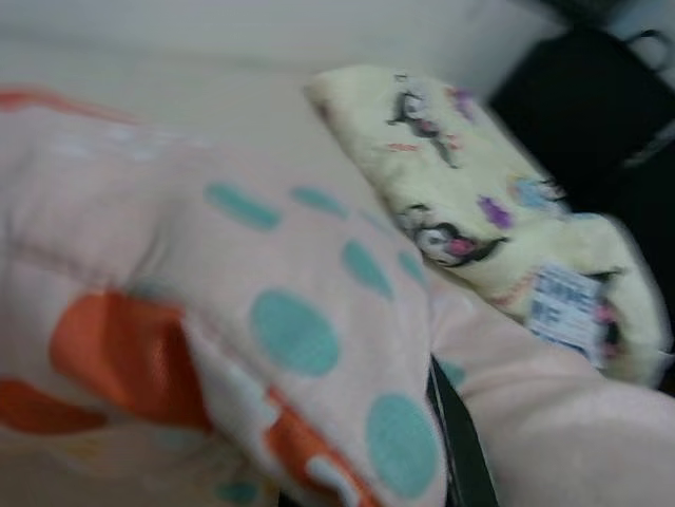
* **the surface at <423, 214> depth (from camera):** 31.9 inches
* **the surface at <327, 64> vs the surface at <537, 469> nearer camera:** the surface at <537, 469>
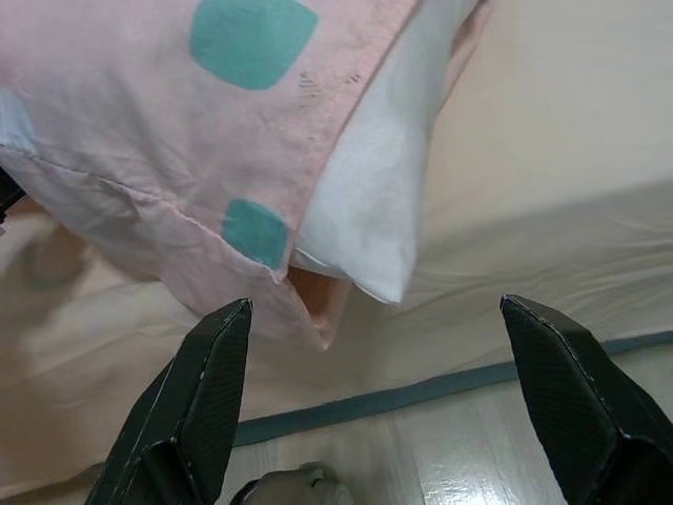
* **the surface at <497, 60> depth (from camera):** 13.1 inches
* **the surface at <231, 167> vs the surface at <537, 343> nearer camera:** the surface at <537, 343>
